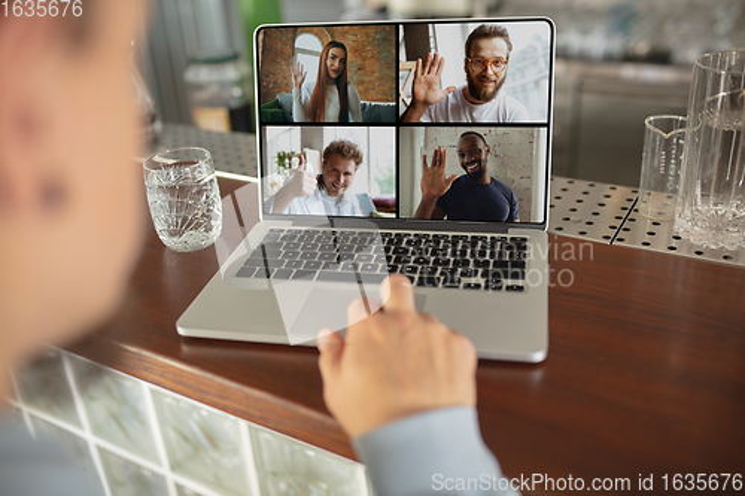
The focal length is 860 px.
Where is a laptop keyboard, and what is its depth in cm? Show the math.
Pixel: (391, 258)
Edge pixels: (251, 255), (525, 261)
Apparent size = √((525 - 251)² + (261 - 255)²) = 274 px
Physical size ≈ 24.4 cm
Distance = focal length · physical size / apparent size = 860 · 24.4 / 274 = 76.6 cm
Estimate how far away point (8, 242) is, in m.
0.515
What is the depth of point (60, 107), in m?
0.507
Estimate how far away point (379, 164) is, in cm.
80.7
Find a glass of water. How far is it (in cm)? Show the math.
Pixel: (184, 198)
Edge pixels: (173, 149), (194, 249)
Apparent size = √((194 - 173)² + (249 - 149)²) = 102 px
Physical size ≈ 9.8 cm
Distance = focal length · physical size / apparent size = 860 · 9.8 / 102 = 82.6 cm
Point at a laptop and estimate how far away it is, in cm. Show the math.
Pixel: (395, 182)
Edge pixels: (198, 337), (553, 48)
Apparent size = √((553 - 198)² + (337 - 48)²) = 458 px
Physical size ≈ 42.0 cm
Distance = focal length · physical size / apparent size = 860 · 42.0 / 458 = 78.9 cm
